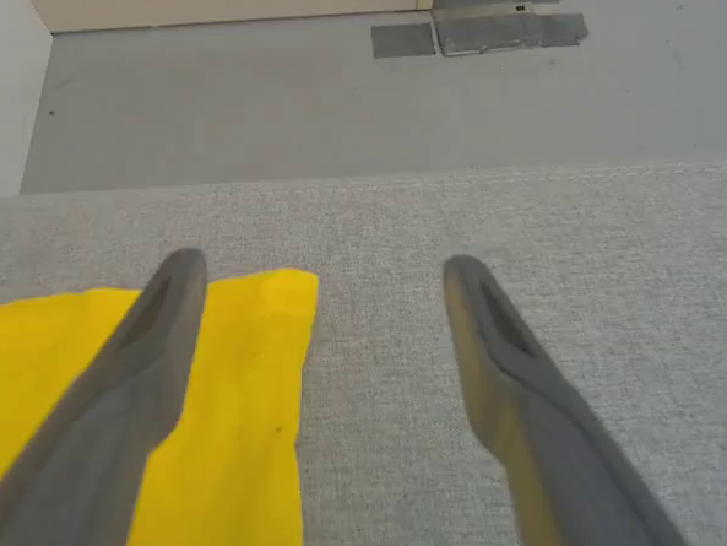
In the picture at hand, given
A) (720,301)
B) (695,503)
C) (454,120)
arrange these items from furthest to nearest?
1. (454,120)
2. (720,301)
3. (695,503)

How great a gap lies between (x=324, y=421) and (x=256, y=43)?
630 millimetres

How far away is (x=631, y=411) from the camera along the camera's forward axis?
0.205m

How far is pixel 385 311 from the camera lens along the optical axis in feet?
0.716

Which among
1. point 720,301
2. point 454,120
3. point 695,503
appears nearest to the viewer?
point 695,503

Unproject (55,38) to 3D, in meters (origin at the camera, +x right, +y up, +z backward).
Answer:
(-0.402, 0.305, -0.728)

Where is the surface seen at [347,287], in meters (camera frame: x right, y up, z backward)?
(-0.006, -0.005, -0.222)

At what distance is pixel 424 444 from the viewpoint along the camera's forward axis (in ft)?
0.649

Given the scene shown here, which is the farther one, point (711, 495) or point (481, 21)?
point (481, 21)

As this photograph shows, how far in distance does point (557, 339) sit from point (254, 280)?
4.22 inches

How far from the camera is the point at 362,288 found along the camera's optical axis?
22.2 cm

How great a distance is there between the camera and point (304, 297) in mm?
221

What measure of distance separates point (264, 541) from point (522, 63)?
66.6 cm

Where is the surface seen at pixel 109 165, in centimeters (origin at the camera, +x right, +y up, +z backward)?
(-29.4, 12.4, -66.7)

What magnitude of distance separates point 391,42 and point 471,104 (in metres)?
0.132

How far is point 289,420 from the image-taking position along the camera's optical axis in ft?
0.659

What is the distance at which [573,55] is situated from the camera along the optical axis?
73.5 cm

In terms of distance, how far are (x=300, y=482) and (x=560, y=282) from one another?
0.114 meters

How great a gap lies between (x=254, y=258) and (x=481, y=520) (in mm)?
113

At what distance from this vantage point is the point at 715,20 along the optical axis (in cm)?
76.9

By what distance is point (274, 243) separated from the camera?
0.221 meters

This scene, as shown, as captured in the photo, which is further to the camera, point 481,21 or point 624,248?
point 481,21
